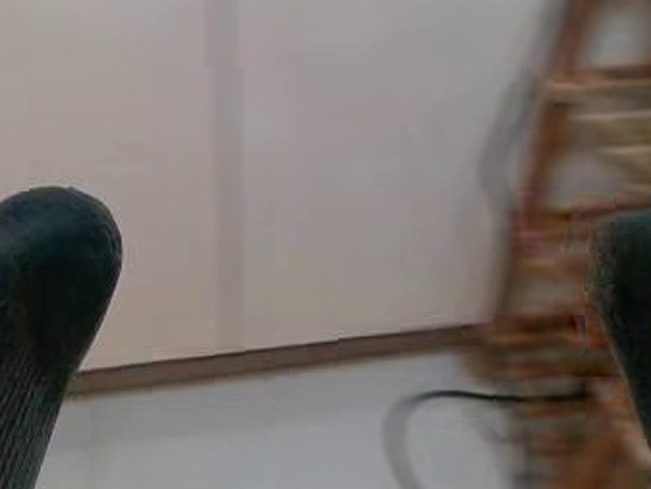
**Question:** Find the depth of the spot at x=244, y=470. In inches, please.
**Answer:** 35.2

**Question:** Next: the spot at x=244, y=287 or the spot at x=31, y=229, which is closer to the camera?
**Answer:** spot at x=31, y=229

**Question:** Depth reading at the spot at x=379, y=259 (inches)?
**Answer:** 34.0

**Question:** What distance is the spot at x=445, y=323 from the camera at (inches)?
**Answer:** 38.0

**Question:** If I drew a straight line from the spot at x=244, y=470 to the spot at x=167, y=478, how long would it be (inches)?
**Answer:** 3.3

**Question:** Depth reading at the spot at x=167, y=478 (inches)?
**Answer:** 34.8

